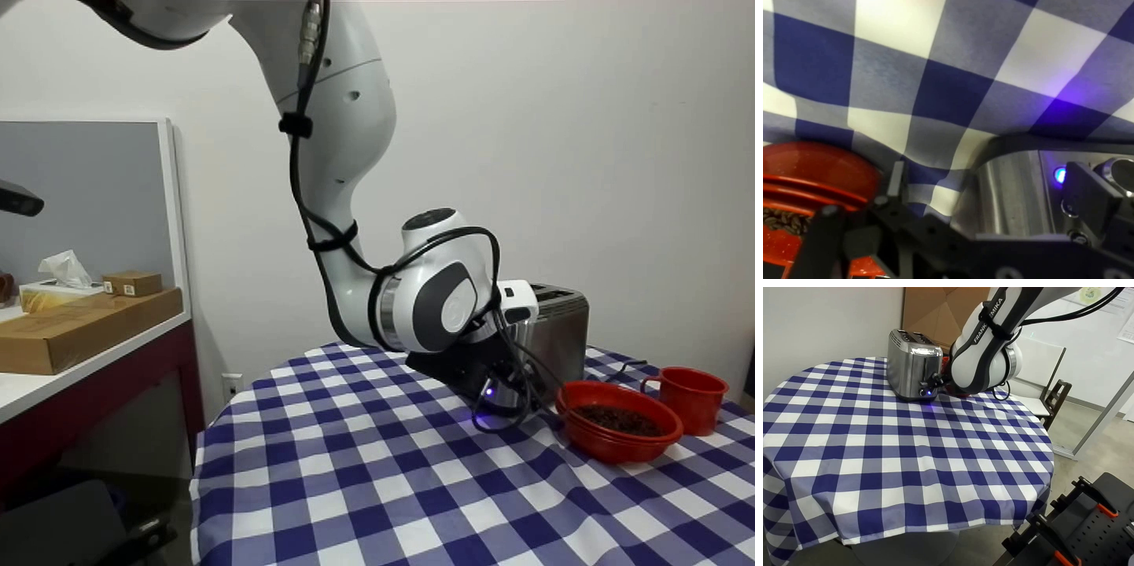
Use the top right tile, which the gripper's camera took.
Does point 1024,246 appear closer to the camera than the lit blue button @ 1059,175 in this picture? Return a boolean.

true

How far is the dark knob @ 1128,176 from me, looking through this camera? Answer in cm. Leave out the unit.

16.5

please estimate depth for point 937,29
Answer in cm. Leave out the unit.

14.6

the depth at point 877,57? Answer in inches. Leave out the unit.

6.2

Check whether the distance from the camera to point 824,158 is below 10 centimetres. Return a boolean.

false

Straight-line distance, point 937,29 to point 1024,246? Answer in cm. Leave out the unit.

10.9

